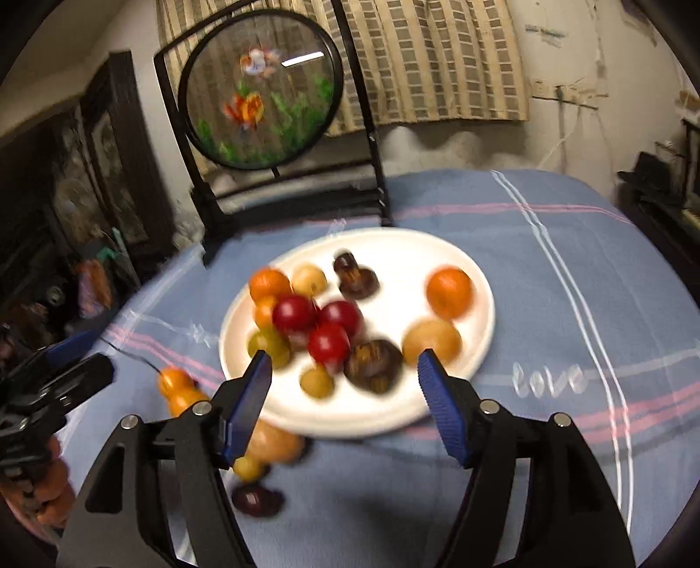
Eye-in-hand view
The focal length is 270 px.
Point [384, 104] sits 81 centimetres from the camera.
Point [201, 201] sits 46 centimetres from the camera.
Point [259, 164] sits 41 centimetres from the camera.
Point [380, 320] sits 25 centimetres from the camera.
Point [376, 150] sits 36 centimetres from the camera.
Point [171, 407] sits 19 centimetres from the camera.
